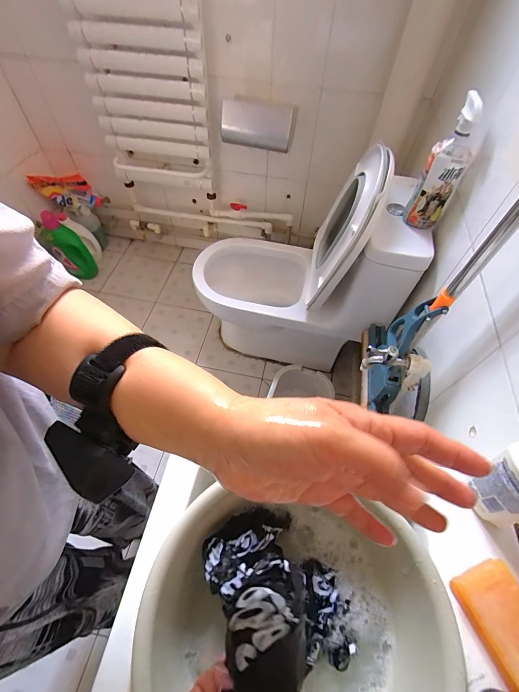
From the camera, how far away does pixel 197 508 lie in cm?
38.9

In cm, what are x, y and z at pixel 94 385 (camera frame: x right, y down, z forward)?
(-10.5, 2.5, 20.1)

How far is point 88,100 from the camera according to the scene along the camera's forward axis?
1.225 m

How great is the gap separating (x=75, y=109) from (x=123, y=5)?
1.372ft

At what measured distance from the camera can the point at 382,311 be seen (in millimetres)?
895

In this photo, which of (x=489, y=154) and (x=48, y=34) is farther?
(x=48, y=34)

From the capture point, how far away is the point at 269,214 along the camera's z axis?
1.474m

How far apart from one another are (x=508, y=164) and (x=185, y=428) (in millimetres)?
757

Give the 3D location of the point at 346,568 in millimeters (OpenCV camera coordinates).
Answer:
(119, 304, 431)

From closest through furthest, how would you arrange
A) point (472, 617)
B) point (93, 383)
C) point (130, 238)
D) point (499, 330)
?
point (93, 383), point (472, 617), point (499, 330), point (130, 238)

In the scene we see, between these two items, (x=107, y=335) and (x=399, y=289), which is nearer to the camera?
(x=107, y=335)

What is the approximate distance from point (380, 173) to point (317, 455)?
85.3cm

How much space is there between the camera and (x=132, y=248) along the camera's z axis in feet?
5.849

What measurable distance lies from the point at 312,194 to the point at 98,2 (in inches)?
38.63

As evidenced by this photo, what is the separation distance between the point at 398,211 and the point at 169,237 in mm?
1281

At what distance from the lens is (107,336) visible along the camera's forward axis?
8.65 inches

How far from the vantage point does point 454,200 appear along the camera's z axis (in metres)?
0.745

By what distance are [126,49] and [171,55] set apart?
0.158m

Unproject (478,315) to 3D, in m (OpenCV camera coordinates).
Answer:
(0.521, -0.073, 0.752)

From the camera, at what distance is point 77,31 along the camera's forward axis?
1.055 meters

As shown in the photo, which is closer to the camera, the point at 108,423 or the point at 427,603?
the point at 108,423

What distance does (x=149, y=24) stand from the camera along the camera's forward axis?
1.043 metres

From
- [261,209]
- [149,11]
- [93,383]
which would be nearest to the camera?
[93,383]
